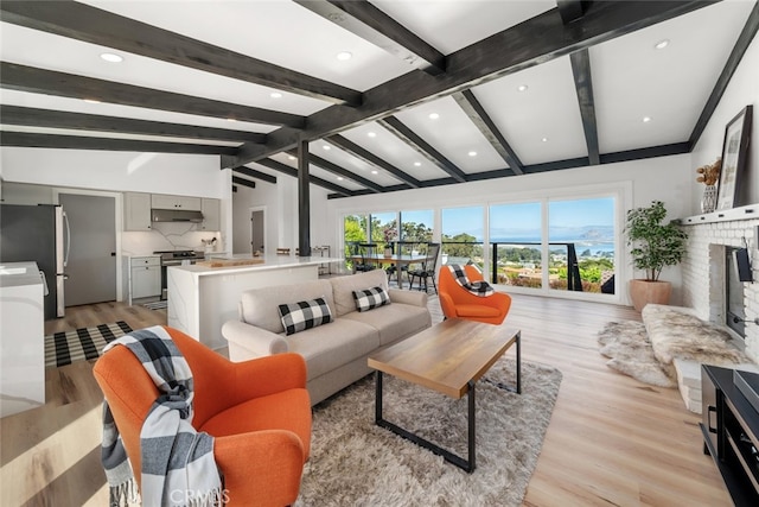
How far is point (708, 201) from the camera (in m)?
3.410
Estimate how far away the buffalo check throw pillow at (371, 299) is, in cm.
319.3
